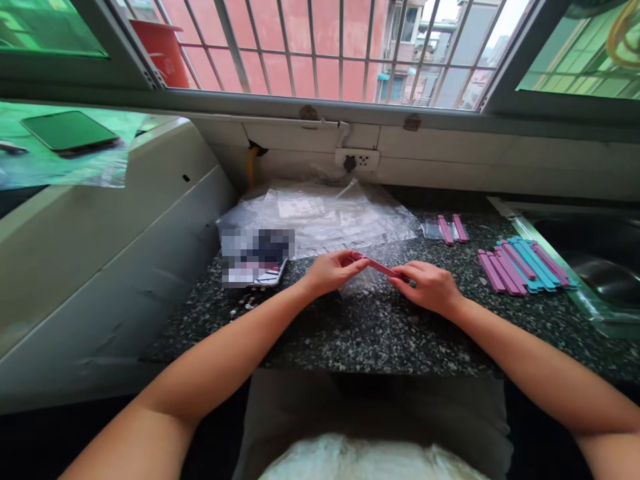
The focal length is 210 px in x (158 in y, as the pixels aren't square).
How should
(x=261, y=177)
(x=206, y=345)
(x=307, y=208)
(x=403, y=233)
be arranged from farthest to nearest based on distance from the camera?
(x=261, y=177)
(x=307, y=208)
(x=403, y=233)
(x=206, y=345)

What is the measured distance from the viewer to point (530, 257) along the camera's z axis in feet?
1.17

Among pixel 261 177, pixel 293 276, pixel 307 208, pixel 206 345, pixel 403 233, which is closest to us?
pixel 206 345

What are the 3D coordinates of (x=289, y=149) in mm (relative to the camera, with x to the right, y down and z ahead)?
(-86, -351, 641)

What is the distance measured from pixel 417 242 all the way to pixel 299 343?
0.33 metres

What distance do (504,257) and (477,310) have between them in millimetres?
218

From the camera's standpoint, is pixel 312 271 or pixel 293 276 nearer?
pixel 312 271

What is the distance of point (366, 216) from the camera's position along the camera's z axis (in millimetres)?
494

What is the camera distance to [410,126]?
46.7cm

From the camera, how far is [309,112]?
48.5cm

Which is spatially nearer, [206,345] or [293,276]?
[206,345]

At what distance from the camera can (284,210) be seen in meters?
0.50

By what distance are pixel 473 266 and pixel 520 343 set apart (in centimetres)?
19.8

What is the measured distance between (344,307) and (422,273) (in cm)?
14.3

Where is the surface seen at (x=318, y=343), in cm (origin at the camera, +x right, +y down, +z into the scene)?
(-0.1, 19.4, 30.0)

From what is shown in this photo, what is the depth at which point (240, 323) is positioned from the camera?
0.908ft

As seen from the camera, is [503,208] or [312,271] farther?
[503,208]

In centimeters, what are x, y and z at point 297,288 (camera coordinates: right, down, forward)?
(-2.8, 8.7, 29.5)

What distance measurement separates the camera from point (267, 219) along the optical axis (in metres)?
0.50

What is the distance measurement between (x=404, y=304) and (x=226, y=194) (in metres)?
0.55

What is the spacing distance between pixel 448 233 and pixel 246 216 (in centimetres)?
46.5

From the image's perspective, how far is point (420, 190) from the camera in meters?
0.61

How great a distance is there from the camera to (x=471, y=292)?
334 mm
